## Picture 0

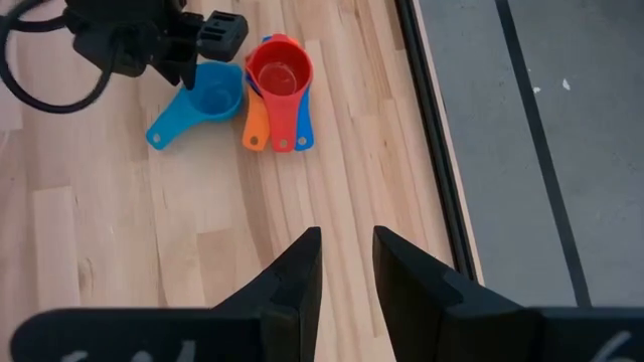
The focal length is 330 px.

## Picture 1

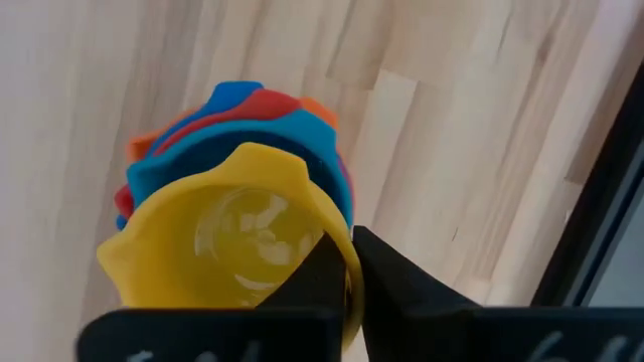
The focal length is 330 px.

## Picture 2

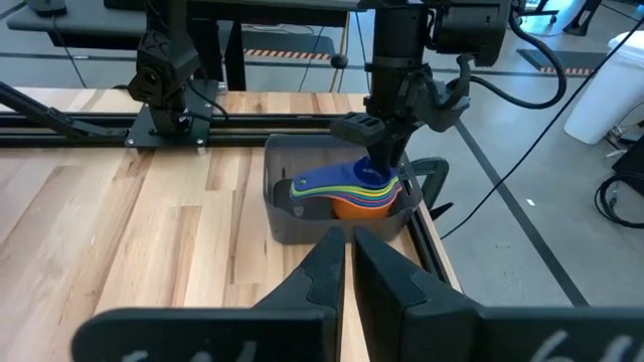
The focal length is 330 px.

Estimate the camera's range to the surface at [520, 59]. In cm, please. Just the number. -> 314.1
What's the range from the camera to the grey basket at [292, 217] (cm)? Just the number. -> 38.2
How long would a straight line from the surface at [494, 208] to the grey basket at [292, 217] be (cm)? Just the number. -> 163.2
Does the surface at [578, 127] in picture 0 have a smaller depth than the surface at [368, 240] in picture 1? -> no
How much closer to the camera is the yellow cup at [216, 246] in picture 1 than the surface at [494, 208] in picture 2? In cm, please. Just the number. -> 158.7
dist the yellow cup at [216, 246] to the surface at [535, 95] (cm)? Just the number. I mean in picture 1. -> 19.3
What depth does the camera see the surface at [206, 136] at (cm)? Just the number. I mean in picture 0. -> 43.4
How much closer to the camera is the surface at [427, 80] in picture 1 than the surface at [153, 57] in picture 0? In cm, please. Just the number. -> 13.4
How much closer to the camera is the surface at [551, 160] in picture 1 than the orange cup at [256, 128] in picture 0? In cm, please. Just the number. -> 19.8
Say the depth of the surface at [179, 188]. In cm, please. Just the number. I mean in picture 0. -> 41.9
